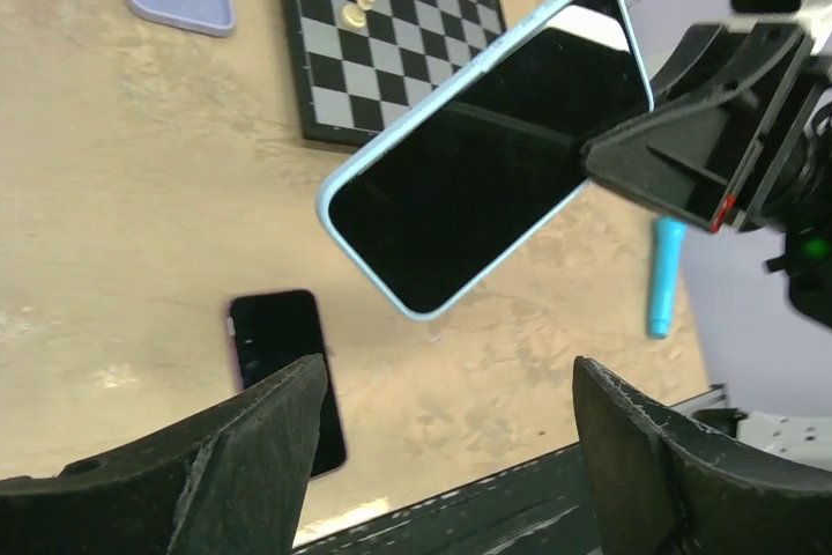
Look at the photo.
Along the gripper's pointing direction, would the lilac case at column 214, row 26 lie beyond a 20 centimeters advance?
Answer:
Yes.
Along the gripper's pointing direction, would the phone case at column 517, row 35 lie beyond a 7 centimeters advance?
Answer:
Yes.
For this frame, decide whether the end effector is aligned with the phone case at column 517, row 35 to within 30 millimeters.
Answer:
No.
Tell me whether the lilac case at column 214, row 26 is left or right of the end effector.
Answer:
Left.
